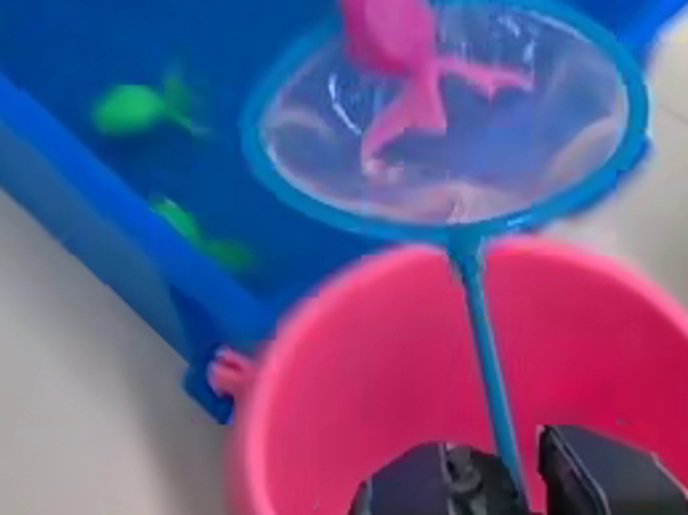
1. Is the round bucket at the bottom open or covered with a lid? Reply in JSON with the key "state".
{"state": "open"}
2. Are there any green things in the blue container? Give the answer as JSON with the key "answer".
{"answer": "yes"}
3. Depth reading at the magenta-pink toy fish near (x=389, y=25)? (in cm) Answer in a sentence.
The depth is 20.4 cm.
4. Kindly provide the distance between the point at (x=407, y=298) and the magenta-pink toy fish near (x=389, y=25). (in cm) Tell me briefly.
Around 6.9 cm, point to point.
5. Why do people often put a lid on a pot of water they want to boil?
It traps heat, so it boils sooner
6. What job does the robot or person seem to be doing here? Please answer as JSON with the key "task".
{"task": "scooping up toy fish with a small net"}
